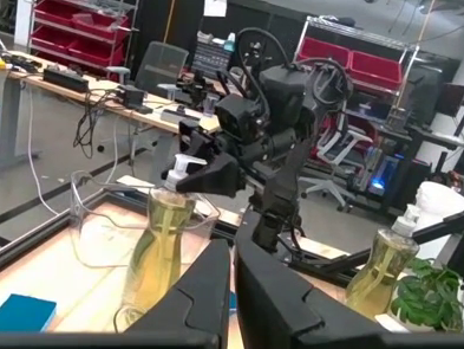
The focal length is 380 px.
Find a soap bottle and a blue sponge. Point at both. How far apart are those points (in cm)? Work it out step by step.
Soap bottle: at (370, 289), depth ≈ 60.8 cm
Blue sponge: at (24, 315), depth ≈ 48.3 cm
Offset in the image plane ≈ 49.6 cm
Depth offset = 60.8 - 48.3 = 12.5 cm
Straight-line distance = sqrt(offset in the image plane^2 + depth offset^2) = sqrt(49.6^2 + 12.5^2) = 51.2 cm
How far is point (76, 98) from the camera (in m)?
2.123
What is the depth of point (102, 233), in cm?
73.6
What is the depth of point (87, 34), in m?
4.651
